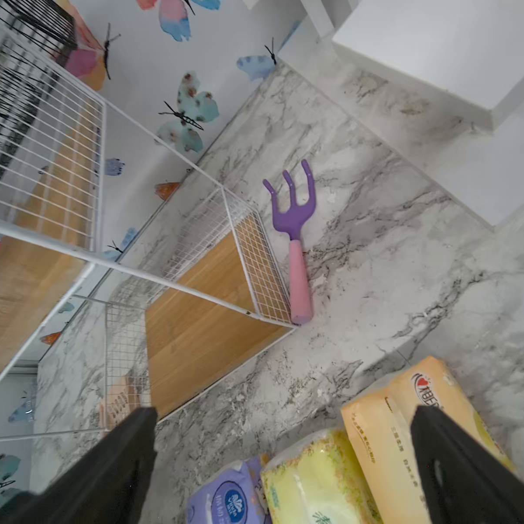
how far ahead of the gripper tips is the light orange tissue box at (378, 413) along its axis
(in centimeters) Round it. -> Something like 10 cm.
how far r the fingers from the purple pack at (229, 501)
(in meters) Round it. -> My estimate: 0.26 m.
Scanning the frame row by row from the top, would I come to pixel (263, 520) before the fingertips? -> No.
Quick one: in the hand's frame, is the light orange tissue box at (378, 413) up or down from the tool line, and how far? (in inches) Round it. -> Go 5 in down.
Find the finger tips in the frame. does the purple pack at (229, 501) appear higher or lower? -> In the frame, the purple pack at (229, 501) appears lower than the finger tips.
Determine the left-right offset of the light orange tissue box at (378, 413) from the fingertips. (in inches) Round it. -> Best guess: 3 in to the right.
